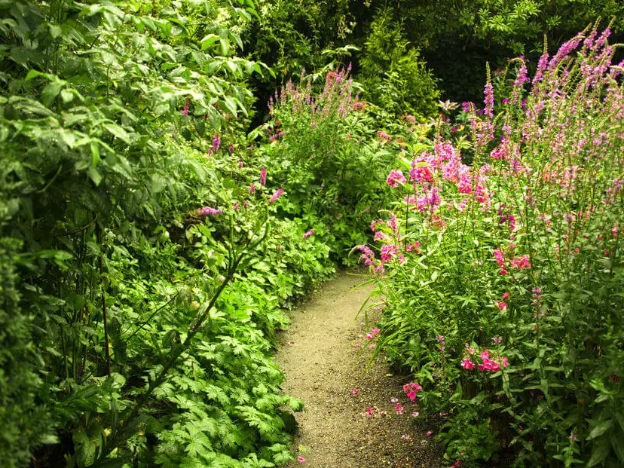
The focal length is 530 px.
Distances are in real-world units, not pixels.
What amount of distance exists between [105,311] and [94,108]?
3.60ft

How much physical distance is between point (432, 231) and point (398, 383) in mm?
1101

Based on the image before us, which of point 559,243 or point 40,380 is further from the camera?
point 559,243

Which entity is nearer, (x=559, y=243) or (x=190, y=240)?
(x=559, y=243)

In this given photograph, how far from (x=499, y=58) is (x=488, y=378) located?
848 centimetres

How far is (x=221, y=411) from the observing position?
9.45 feet

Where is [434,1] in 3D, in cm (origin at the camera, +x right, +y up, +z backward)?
(223, 422, -959)

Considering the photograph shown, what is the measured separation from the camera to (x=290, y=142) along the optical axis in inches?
250

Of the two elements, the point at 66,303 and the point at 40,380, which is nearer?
the point at 40,380

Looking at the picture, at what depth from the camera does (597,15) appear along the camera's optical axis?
9.49m

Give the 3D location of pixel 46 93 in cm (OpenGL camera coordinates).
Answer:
(-81, 43, -166)

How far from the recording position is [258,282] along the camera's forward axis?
14.9 ft

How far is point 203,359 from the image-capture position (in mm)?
3251

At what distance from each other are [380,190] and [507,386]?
399cm

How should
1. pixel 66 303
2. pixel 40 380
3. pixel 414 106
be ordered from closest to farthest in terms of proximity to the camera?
1. pixel 40 380
2. pixel 66 303
3. pixel 414 106

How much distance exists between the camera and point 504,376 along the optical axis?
2.52 metres

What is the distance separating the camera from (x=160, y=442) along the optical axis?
2.58 metres

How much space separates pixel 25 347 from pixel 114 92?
107 centimetres

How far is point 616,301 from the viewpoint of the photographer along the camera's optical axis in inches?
91.8

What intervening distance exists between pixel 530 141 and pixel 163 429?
8.09 ft

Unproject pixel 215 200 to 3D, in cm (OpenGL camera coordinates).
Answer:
(-74, 25, -409)

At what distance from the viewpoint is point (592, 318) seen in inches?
92.4

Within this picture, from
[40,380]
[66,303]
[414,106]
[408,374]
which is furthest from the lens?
[414,106]
